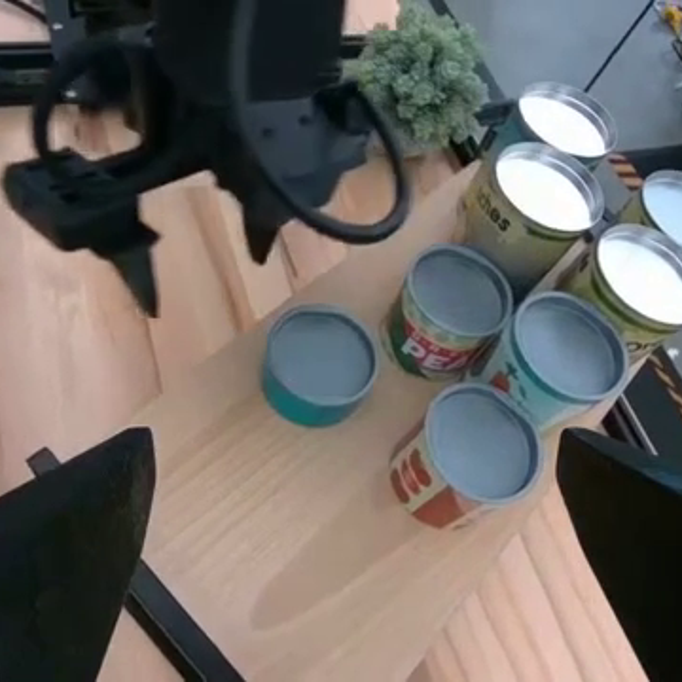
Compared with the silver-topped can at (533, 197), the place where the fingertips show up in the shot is lower.
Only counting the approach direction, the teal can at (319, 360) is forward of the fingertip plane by 22.8 centimetres.
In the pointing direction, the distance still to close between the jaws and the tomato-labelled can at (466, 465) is 17.0 centimetres.
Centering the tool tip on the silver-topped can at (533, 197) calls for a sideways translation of 11.8 centimetres right.
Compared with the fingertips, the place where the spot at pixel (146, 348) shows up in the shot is higher.
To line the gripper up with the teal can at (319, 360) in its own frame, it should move 0.4 centimetres left and 7.5 centimetres down.
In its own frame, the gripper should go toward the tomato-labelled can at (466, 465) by 6.9 centimetres right and 10.8 centimetres down.
